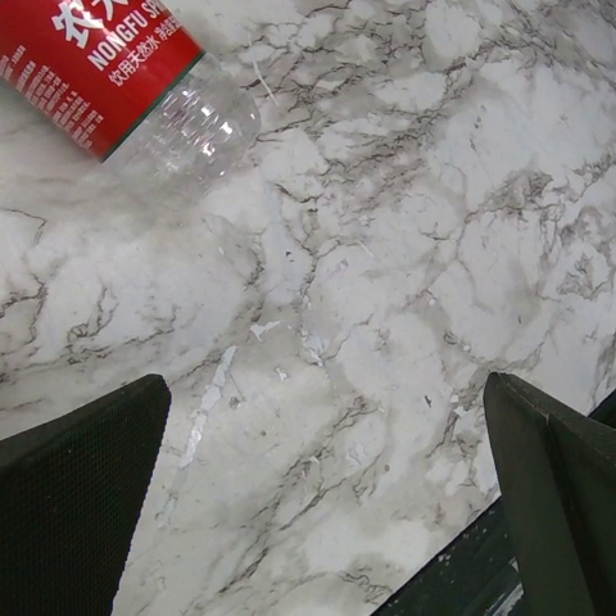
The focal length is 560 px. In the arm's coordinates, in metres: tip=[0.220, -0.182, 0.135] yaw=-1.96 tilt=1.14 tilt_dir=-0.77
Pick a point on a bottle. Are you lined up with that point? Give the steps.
Bottle: pixel (103, 60)
Going straight down, the gripper lands at: (151, 386)
Error right in the image ≈ -0.043 m
Error up in the image ≈ 0.111 m
Image right, in the arm's axes = (cos(yaw), sin(yaw)) = (cos(-1.96), sin(-1.96)) = (-0.379, -0.925)
Image up, in the arm's axes = (-sin(yaw), cos(yaw)) = (0.925, -0.379)
Move = error right × image right + error up × image up = -0.043 × (-0.379, -0.925) + 0.111 × (0.925, -0.379) = (0.119, -0.002) m
Goal = tip + move = (0.220, -0.182) + (0.119, -0.002) = (0.339, -0.184) m
Distance to move = √(0.119² + (-0.002)²) = 0.119 m
Lined up (within 0.02 m)? 0.119 ≥ 0.02, so no
